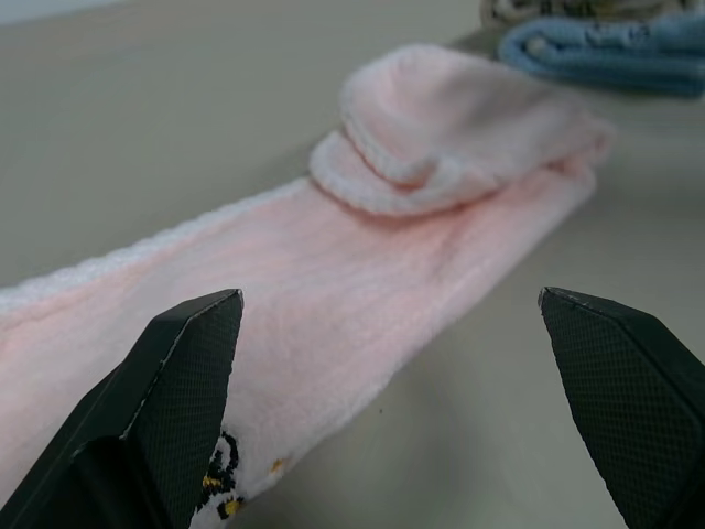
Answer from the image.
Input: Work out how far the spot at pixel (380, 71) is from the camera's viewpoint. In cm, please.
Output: approximately 26.7 centimeters
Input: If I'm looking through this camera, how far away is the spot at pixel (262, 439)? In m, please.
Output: approximately 0.130 meters
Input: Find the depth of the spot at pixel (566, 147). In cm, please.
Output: approximately 23.8 centimeters
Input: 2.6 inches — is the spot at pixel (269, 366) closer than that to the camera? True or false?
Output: false
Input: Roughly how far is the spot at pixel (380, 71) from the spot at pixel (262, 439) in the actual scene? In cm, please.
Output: approximately 22.5 centimeters
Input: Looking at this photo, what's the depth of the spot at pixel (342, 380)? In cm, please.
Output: approximately 14.6 centimeters
